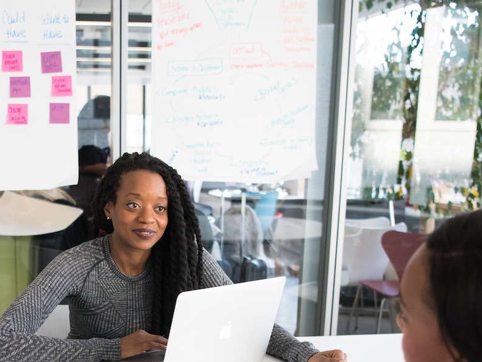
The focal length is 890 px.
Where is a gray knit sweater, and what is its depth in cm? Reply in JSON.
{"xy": [95, 312], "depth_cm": 200.6}
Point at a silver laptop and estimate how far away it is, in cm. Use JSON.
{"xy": [212, 335], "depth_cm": 162.1}
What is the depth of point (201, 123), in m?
2.689
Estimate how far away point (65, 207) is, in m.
2.740
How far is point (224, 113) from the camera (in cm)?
269.3
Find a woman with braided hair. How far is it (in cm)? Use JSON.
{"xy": [128, 280], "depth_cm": 201.3}
